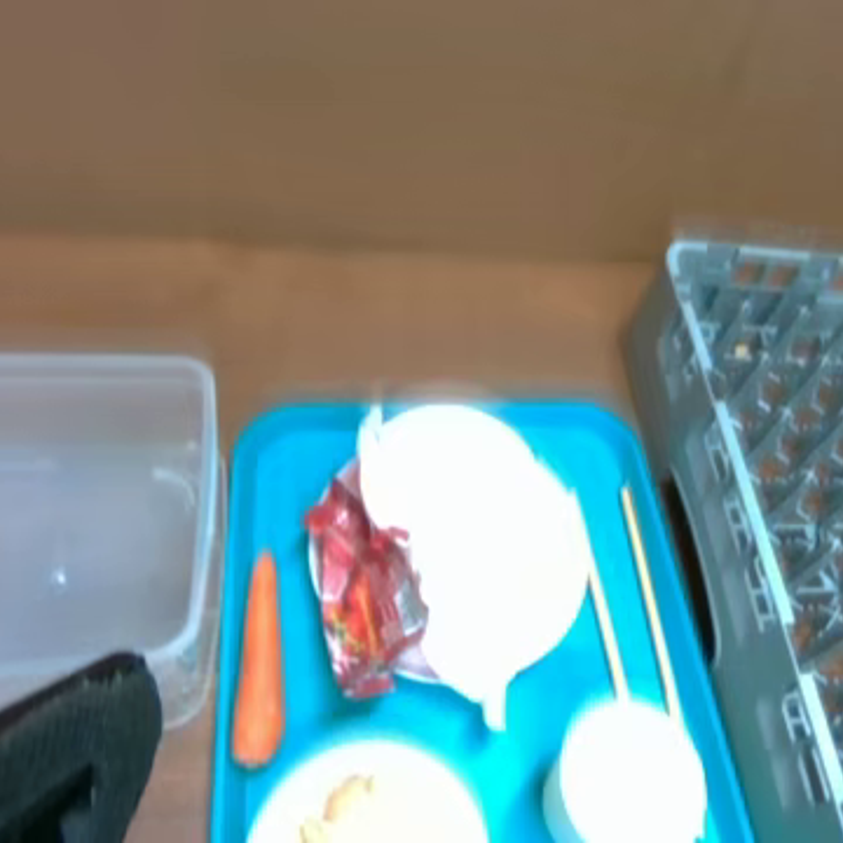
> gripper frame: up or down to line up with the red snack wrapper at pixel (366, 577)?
Down
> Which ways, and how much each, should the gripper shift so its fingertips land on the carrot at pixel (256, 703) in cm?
Left 14.7 cm, then down 25.3 cm, then forward 23.8 cm
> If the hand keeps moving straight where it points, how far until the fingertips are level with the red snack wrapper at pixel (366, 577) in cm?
31.4 cm
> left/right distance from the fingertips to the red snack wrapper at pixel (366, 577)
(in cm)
Left 9.7 cm
